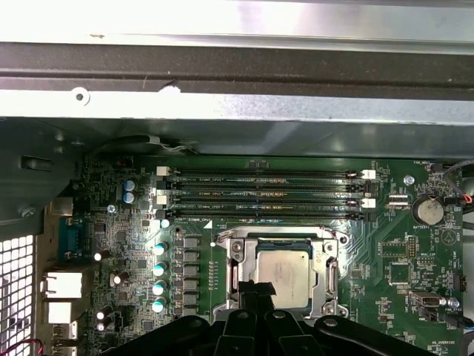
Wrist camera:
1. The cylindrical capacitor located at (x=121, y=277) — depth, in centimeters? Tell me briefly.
Measured from the camera, the cylindrical capacitor located at (x=121, y=277) is 20.9 centimetres away.
